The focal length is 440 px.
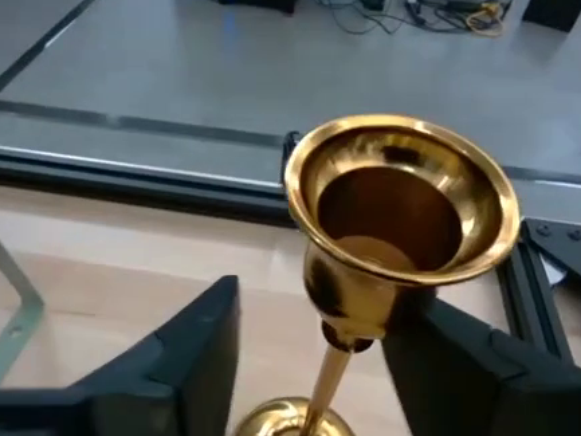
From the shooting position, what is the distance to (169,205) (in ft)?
1.008

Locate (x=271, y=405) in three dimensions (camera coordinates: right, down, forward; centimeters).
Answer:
(-1.0, 9.4, 21.5)

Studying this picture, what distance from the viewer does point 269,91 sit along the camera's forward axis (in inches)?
74.33

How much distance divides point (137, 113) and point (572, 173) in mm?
1694

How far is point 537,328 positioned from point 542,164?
5.523ft

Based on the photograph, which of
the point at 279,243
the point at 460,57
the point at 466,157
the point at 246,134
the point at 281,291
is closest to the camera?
the point at 466,157

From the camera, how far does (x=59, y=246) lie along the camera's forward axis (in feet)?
0.922

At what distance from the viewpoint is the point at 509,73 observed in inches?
83.66

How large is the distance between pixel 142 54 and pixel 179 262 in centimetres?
202.1

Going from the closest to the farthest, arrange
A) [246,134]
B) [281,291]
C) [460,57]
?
1. [281,291]
2. [246,134]
3. [460,57]

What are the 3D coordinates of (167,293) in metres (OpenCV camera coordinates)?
(-0.076, 0.046, 0.265)

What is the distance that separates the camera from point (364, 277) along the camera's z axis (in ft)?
0.204

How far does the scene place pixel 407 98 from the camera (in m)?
1.925

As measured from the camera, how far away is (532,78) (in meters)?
2.109

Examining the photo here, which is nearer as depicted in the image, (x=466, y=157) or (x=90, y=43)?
(x=466, y=157)

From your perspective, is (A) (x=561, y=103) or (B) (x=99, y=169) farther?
(A) (x=561, y=103)

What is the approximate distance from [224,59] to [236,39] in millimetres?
200

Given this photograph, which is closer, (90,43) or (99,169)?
(99,169)

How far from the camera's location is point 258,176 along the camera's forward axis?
5.053 feet

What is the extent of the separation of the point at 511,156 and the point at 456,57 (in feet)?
2.458

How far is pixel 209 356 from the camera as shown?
0.232 feet

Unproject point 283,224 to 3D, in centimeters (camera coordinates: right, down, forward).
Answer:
(-0.5, 0.5, 30.3)

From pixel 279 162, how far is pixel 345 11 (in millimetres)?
1333
